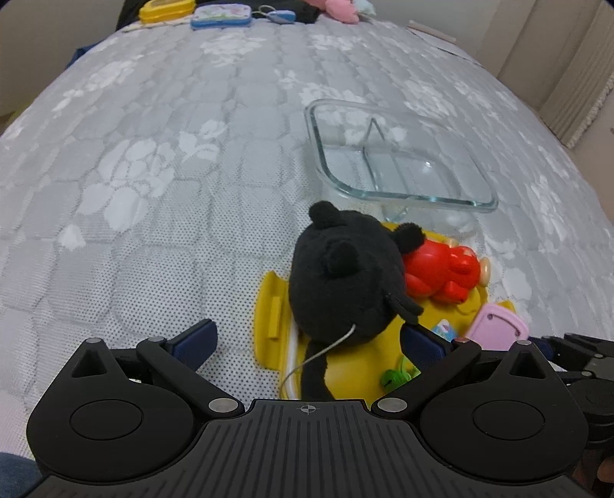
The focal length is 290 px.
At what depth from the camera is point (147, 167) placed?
0.24 meters

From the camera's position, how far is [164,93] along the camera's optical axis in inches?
12.37

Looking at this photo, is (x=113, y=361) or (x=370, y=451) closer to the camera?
(x=370, y=451)

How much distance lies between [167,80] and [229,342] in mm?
388

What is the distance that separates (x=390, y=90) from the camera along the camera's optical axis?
428mm

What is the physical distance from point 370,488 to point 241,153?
0.28 metres

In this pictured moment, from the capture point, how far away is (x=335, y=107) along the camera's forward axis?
0.27 metres

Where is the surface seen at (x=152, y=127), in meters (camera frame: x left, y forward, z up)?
(0.176, 0.271, 0.143)

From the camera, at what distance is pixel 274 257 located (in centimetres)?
21.7

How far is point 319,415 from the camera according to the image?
58 millimetres

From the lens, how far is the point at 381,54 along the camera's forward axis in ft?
1.82

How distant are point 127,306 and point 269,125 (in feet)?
0.78

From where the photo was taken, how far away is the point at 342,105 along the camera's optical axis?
268 millimetres

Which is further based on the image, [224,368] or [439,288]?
[439,288]

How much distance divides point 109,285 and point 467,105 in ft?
2.24

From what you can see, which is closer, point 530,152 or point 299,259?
point 299,259

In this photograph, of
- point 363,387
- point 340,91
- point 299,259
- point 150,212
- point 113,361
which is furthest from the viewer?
point 340,91

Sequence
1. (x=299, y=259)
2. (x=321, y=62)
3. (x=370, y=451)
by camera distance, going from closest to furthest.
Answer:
(x=370, y=451) → (x=299, y=259) → (x=321, y=62)

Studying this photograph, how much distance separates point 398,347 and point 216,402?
157 mm

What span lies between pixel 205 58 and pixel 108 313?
441 millimetres

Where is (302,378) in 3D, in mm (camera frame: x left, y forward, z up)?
(2, 160, -75)

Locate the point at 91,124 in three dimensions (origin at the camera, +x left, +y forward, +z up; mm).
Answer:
(273, 262, 163)

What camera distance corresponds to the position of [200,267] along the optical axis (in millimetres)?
200
